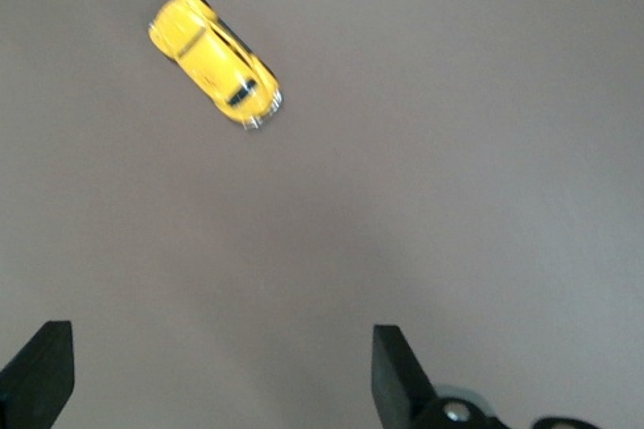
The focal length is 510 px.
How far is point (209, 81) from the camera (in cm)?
35.4
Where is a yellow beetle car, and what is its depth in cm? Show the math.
Position in the image: (185, 31)
Opposite edges: (163, 6), (270, 115)
Size in the image = √((270 − 163)² + (115 − 6)²) = 153 px
Real size ≈ 10.9 cm
Depth = focal length × real size ÷ size in the image = 510 × 10.9 ÷ 153 = 36.3 cm
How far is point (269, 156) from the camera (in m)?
0.393
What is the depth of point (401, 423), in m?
0.117
